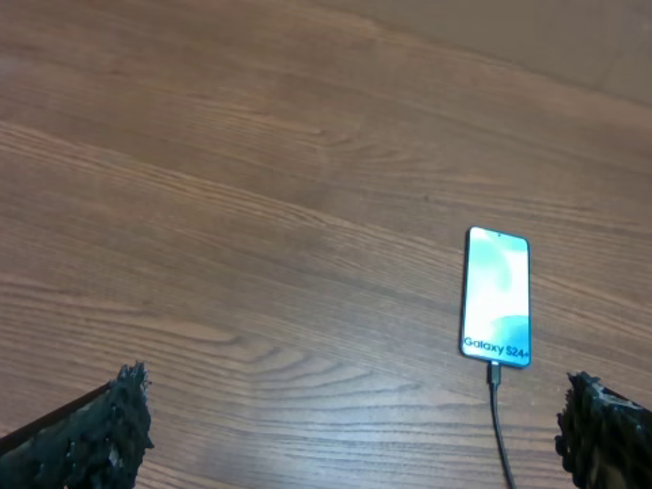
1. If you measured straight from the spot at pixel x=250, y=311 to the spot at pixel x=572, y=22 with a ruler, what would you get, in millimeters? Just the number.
608
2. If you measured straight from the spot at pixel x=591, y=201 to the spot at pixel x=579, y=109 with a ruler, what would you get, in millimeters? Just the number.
181
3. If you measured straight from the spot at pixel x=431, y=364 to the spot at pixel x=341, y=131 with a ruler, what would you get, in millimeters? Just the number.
312
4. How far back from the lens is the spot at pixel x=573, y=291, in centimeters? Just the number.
49.4
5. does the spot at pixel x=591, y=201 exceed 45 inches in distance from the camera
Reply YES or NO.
NO
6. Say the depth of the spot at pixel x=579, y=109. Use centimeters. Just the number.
65.3
